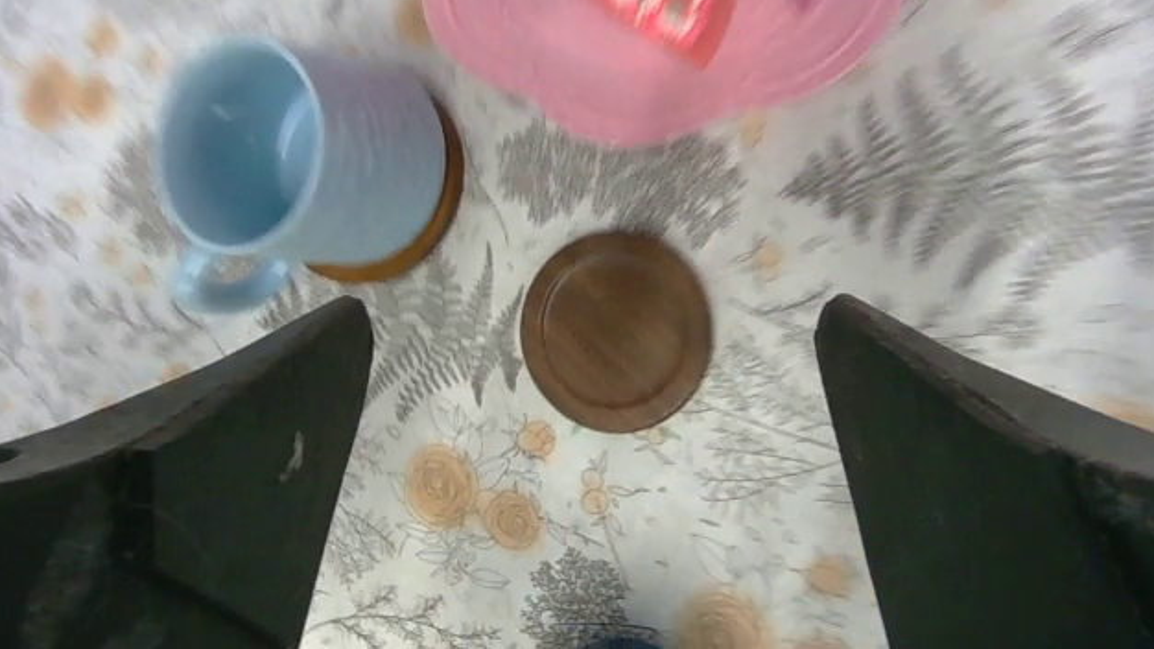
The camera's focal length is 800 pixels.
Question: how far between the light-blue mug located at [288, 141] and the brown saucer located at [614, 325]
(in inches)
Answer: Estimated: 7.1 inches.

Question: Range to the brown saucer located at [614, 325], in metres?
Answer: Approximately 0.358 metres.

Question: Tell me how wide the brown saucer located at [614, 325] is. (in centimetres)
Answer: Approximately 8.9 centimetres.

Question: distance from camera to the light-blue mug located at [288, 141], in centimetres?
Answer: Estimated at 38.5 centimetres.

